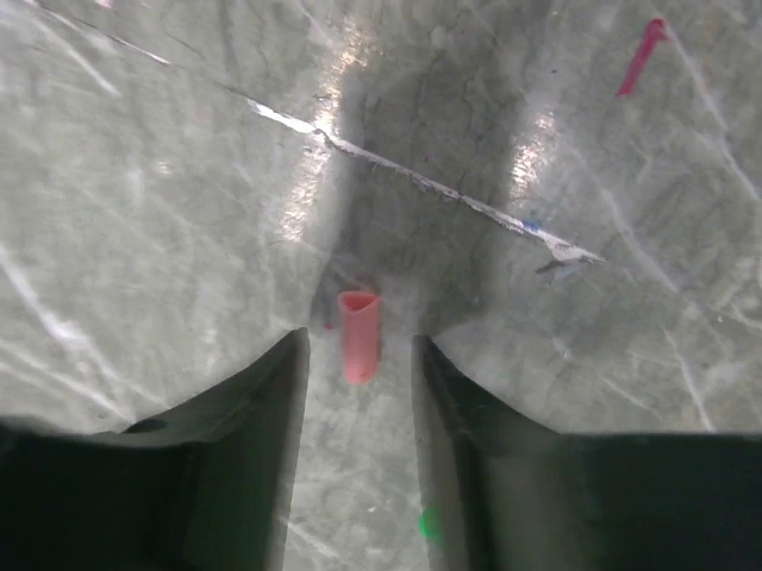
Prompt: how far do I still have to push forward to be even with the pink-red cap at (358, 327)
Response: Roughly 0.5 cm.

